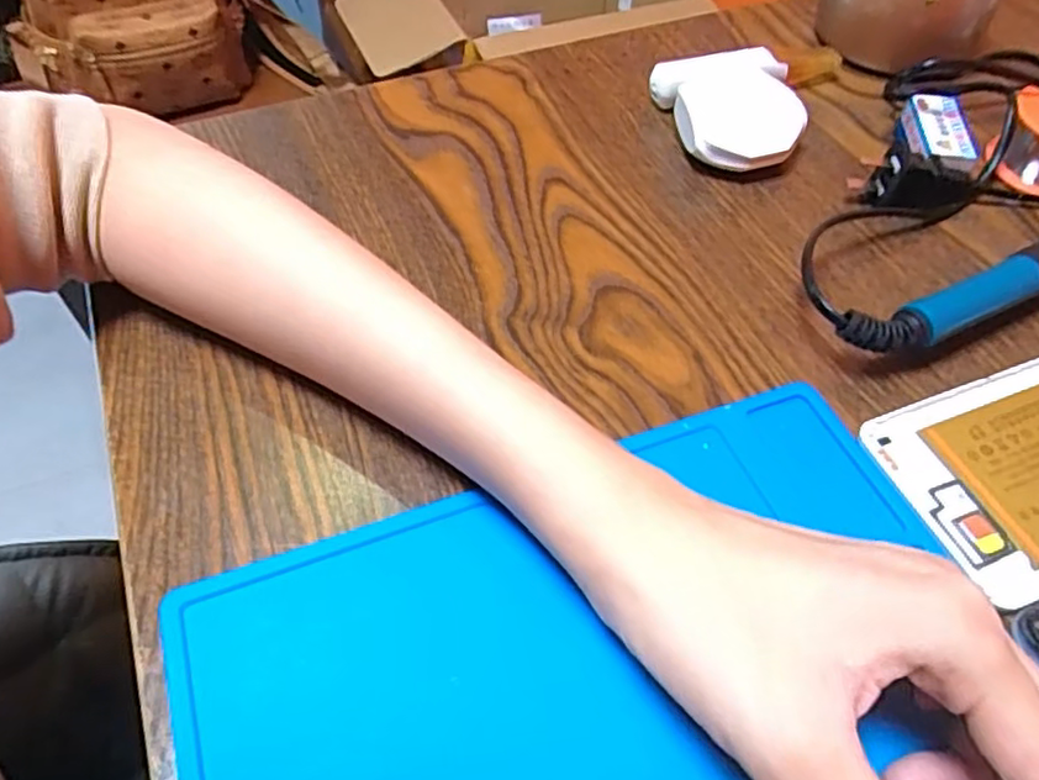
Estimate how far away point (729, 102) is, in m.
0.35
